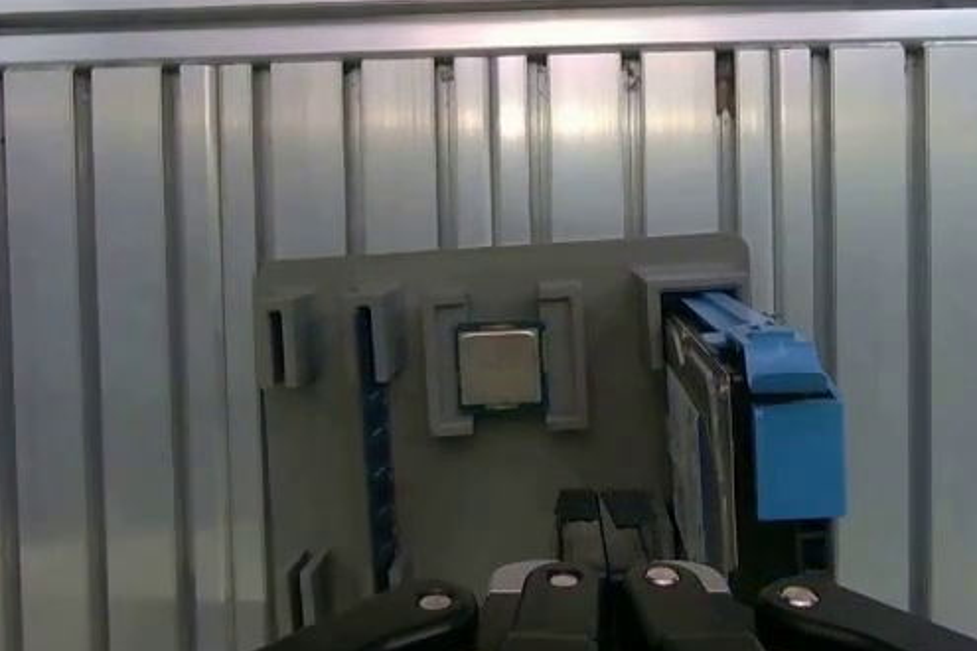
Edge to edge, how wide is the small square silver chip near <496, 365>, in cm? 3.4 cm
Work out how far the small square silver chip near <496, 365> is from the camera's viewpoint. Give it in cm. 31.5 cm
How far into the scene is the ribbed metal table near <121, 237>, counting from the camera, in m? 0.340 m
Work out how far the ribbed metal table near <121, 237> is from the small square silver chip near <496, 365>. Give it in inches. 6.9 in
